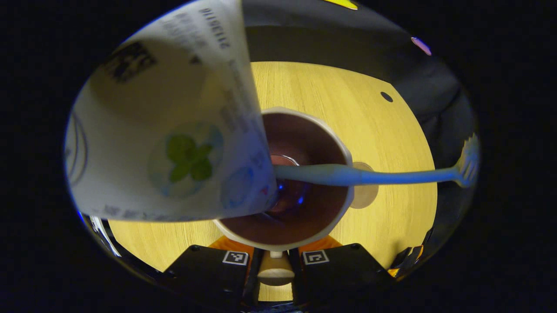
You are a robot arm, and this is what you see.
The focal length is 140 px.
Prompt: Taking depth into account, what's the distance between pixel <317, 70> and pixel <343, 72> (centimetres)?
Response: 10.1

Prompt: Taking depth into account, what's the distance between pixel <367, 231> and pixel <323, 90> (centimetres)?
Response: 36.3

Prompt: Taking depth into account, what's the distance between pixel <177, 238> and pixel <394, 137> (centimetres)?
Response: 54.1

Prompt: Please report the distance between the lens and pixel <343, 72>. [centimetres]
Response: 31.6

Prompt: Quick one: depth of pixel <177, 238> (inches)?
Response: 5.6

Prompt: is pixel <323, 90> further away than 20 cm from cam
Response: Yep.

